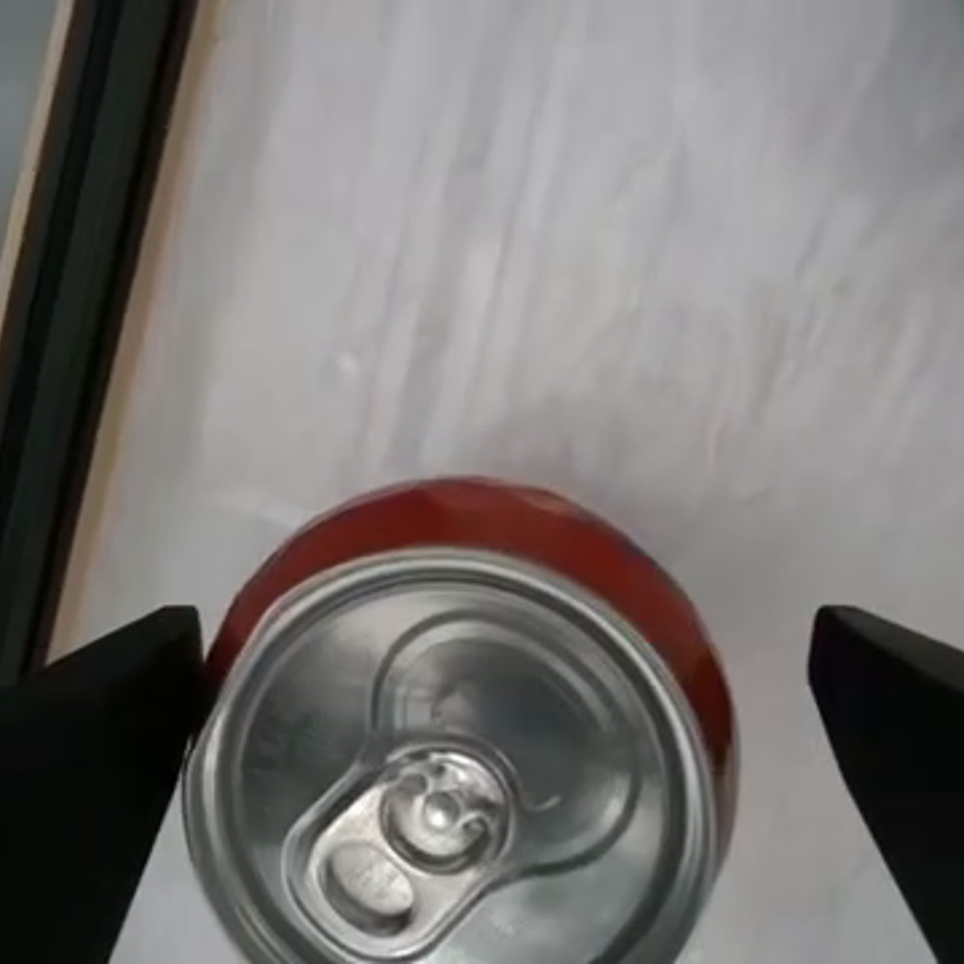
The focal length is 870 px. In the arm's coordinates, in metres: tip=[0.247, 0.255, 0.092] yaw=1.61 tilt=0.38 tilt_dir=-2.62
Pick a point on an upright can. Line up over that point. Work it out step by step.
Upright can: pixel (461, 751)
Where the gripper would land: (497, 641)
Gap right in the picture ≈ -0.002 m
Gap up in the picture ≈ -0.010 m
Picture right, in the arm's axes = (cos(yaw), sin(yaw)) = (cos(1.61), sin(1.61)) = (-0.039, 0.999)
Picture up, in the arm's axes = (-sin(yaw), cos(yaw)) = (-0.999, -0.039)
Move = gap right * picture right + gap up * picture up = -0.002 * (-0.039, 0.999) + (-0.010) * (-0.999, -0.039) = (0.010, -0.002) m
Goal = tip + move = (0.247, 0.255) + (0.010, -0.002) = (0.257, 0.253) m
Distance to move = sqrt(0.010^2 + (-0.002)^2) = 0.010 m
Already lined up (within 0.02 m)? 0.010 < 0.02, so yes
